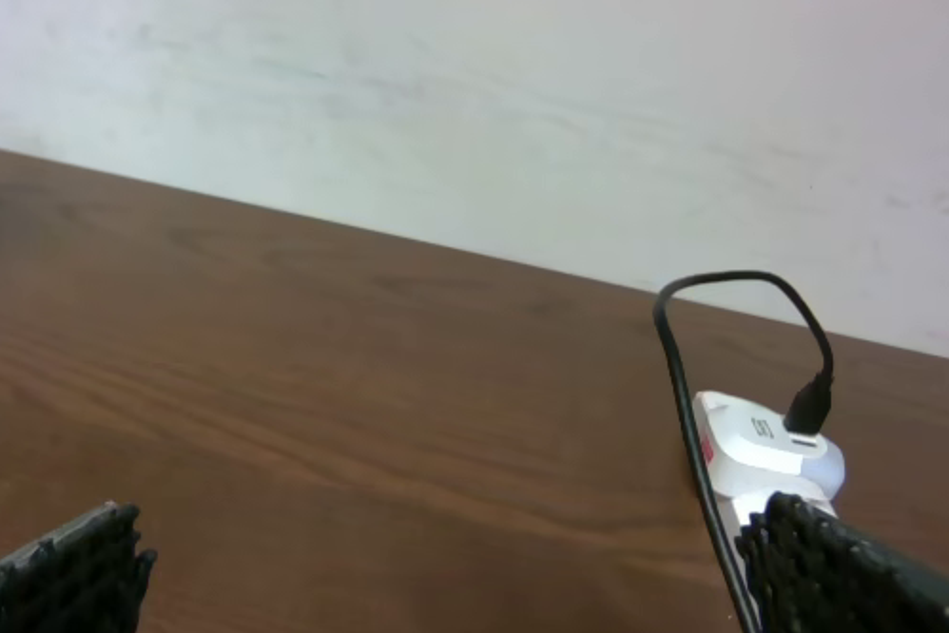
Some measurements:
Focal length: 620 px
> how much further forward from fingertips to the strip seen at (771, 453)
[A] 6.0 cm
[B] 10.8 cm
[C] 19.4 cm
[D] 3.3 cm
C
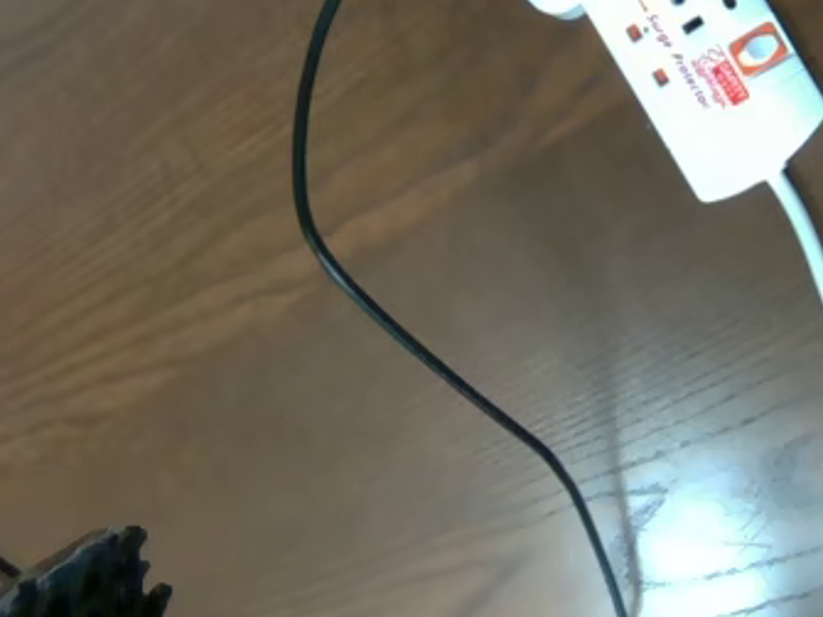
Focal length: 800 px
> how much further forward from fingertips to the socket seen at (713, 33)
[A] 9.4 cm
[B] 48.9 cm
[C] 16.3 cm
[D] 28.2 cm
D
